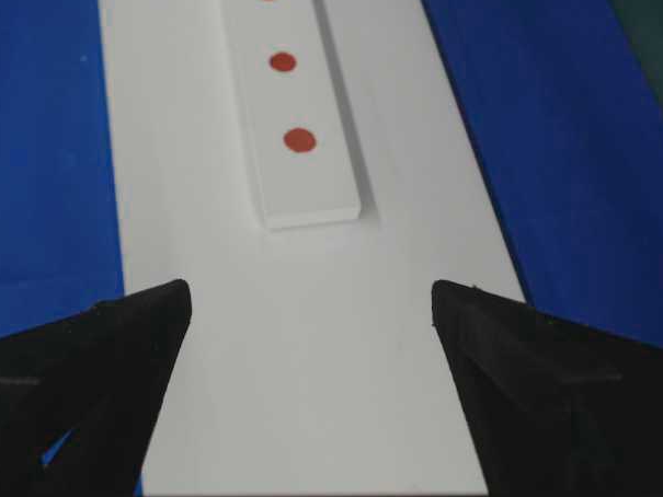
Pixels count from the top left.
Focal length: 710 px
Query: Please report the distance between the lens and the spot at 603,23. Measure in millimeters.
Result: Roughly 513 mm.
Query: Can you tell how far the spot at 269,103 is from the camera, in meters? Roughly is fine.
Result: Roughly 0.44 m.
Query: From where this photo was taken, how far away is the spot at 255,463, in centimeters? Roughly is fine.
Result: Roughly 35 cm.
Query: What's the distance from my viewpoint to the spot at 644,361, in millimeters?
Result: Roughly 94 mm.
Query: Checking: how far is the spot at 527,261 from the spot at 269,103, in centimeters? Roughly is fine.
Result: Roughly 18 cm.
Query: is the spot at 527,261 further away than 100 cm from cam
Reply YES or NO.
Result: NO.
